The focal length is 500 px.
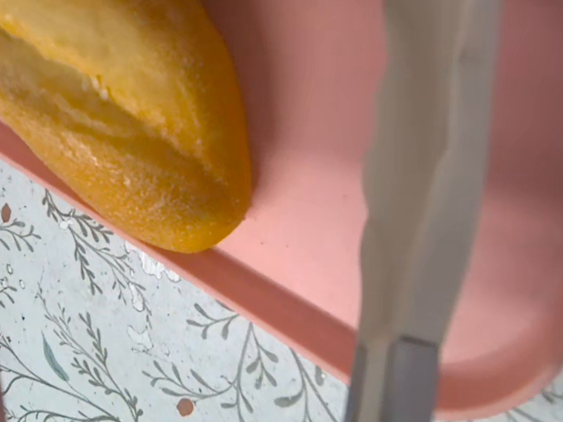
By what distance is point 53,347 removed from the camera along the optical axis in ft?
0.797

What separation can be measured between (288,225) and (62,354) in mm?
155

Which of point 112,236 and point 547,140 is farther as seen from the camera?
point 112,236

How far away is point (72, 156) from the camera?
0.129m

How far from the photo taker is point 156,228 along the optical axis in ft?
0.463

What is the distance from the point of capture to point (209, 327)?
0.190m

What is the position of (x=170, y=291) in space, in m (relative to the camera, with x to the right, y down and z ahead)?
(-0.046, 0.031, 0.196)

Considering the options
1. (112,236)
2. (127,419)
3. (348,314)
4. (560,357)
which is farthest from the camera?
(127,419)

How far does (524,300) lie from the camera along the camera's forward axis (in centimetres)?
13.9

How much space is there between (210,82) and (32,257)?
0.511ft

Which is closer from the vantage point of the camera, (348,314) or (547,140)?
(547,140)

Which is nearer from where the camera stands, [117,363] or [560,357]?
[560,357]

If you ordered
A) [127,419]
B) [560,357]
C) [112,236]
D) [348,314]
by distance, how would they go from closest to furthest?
[560,357] → [348,314] → [112,236] → [127,419]

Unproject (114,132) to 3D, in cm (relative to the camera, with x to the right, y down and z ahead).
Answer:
(-4.5, -2.0, 12.8)

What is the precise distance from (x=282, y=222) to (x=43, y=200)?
0.127 metres

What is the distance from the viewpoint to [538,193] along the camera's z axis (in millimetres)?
133

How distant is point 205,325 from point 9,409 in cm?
18.5

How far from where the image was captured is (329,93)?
0.148 meters

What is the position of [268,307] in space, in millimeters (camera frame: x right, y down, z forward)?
(-6, 30, 165)

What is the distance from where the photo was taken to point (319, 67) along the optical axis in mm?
148

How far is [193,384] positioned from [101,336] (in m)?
0.055

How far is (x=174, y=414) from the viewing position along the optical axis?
211 millimetres
